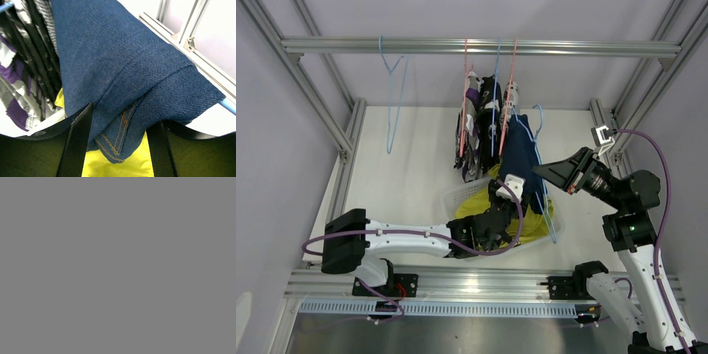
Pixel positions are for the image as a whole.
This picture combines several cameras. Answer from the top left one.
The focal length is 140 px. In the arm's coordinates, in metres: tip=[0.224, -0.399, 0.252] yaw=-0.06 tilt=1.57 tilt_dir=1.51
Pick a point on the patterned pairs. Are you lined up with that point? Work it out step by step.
Patterned pairs: pixel (22, 74)
Where the gripper would land if it went straight down: (117, 106)
Error right in the picture ≈ -0.171 m
Error up in the picture ≈ 0.105 m
Picture right, in the arm's axes = (cos(yaw), sin(yaw)) = (cos(-0.06), sin(-0.06)) = (0.998, -0.060)
Picture up, in the arm's axes = (-sin(yaw), cos(yaw)) = (0.060, 0.998)
Move = error right · picture right + error up · picture up = -0.171 · (0.998, -0.060) + 0.105 · (0.060, 0.998) = (-0.164, 0.115) m
Goal = tip + move = (0.224, -0.399) + (-0.164, 0.115) = (0.060, -0.284) m
Distance to move = √((-0.164)² + 0.115²) = 0.200 m
Lined up (within 0.02 m)? 0.200 ≥ 0.02, so no
